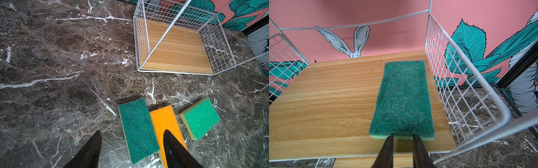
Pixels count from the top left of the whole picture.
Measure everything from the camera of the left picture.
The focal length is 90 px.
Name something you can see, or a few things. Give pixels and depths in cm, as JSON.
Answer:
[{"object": "lowest board", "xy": [177, 47], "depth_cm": 34.3}, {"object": "dark green sponge", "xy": [138, 129], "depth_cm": 21.6}]

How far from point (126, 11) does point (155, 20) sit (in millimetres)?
118

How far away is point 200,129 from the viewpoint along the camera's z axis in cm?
25.8

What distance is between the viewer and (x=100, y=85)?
24.6 cm

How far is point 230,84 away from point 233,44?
247 mm

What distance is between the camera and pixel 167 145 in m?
0.084

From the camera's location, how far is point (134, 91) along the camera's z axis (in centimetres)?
26.5

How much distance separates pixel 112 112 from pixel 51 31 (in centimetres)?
26.2

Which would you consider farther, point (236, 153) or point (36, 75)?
point (236, 153)

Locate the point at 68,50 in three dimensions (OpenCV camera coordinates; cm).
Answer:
(-16.8, -7.8, 25.2)

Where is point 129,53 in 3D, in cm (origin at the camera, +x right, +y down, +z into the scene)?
(-0.8, -8.3, 29.9)

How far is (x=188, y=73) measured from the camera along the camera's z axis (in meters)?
0.331

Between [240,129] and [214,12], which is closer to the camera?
[240,129]

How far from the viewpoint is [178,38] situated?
1.180ft

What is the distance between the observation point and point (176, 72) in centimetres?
31.5

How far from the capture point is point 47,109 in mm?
201

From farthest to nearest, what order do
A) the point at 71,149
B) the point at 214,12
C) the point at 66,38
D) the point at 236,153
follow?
the point at 214,12 → the point at 236,153 → the point at 66,38 → the point at 71,149

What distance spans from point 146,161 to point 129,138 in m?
0.071
